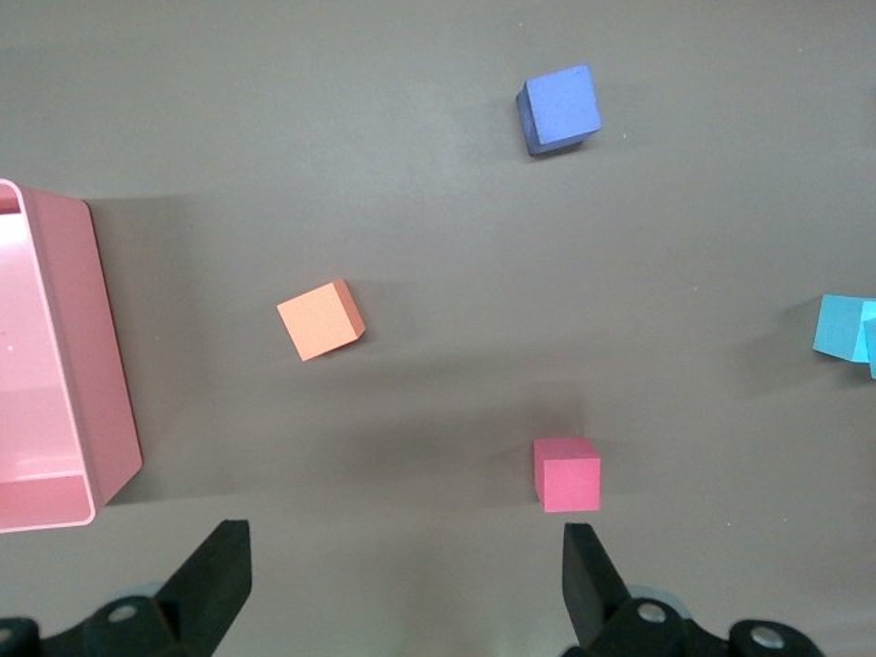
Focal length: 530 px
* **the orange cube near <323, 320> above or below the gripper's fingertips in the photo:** Above
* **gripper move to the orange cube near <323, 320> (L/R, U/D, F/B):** Left: 4 inches, then up: 2 inches, then forward: 14 inches
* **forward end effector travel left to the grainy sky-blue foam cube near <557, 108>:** 13 inches
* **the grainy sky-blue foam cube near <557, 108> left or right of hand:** Right
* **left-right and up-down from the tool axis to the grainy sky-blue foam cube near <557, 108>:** Right: 5 inches, then up: 9 inches
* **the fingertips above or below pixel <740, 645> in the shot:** Above
